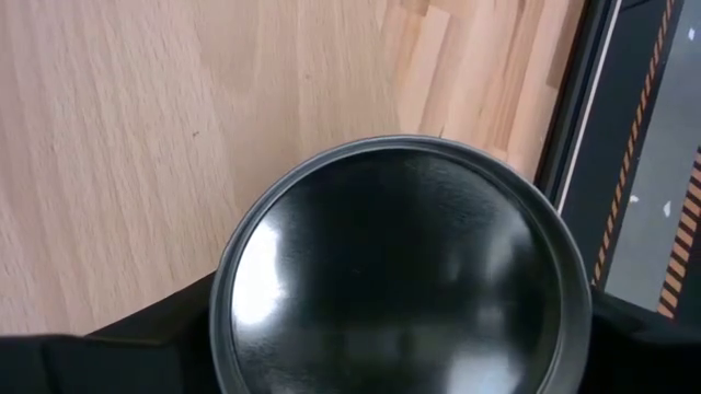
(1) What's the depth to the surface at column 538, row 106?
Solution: approx. 35.5 centimetres
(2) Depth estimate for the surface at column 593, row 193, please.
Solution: approx. 141.8 centimetres
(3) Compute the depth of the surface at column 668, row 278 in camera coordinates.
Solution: approx. 152.2 centimetres
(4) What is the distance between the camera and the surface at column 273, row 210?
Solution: approx. 6.8 centimetres
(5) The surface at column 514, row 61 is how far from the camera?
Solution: approx. 34.7 centimetres
